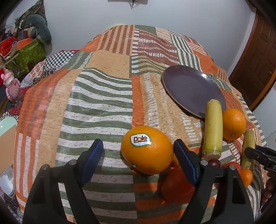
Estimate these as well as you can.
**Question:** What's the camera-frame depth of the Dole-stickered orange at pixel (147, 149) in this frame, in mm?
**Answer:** 94 millimetres

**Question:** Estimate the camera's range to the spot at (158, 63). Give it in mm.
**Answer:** 334 millimetres

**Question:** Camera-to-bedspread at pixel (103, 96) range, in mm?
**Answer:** 198 millimetres

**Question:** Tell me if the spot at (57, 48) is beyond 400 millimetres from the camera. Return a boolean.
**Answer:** True

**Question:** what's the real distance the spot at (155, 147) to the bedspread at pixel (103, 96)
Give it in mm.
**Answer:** 145 millimetres

